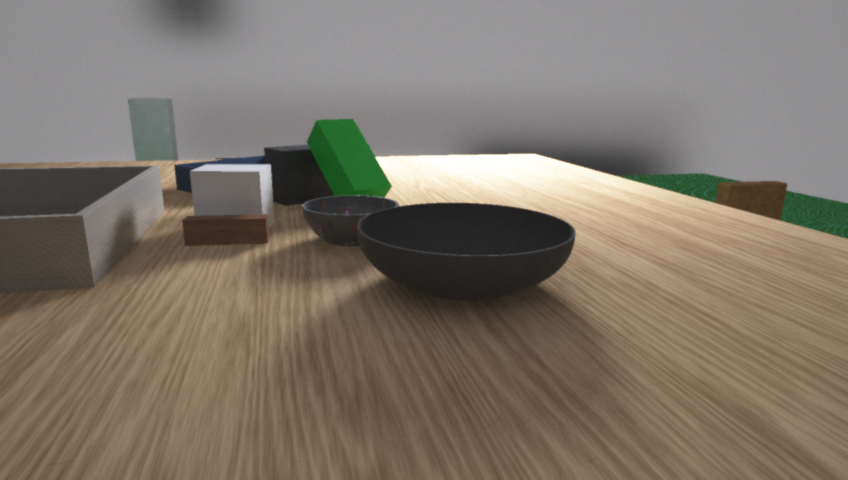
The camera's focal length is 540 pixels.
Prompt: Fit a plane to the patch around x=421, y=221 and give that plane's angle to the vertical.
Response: 22°.

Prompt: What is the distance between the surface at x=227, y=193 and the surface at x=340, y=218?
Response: 0.128 m.

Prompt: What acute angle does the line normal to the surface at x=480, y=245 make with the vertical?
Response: 35°.

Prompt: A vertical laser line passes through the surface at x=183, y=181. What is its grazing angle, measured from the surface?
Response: 0°.

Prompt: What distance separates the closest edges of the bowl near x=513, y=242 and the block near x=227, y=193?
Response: 0.144 m.

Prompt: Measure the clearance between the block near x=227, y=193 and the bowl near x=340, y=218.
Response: 0.043 m.

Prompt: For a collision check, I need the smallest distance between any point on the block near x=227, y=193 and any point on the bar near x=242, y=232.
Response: 0.016 m.

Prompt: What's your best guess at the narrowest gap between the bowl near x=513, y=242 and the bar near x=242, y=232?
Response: 0.117 m.

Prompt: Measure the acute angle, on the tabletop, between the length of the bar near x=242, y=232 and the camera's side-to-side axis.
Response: 9°.

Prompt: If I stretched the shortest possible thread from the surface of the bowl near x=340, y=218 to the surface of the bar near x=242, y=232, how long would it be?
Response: 0.032 m.

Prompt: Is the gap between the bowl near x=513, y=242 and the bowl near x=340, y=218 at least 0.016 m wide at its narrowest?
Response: Yes.

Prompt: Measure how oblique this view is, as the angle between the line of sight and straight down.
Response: 74°.

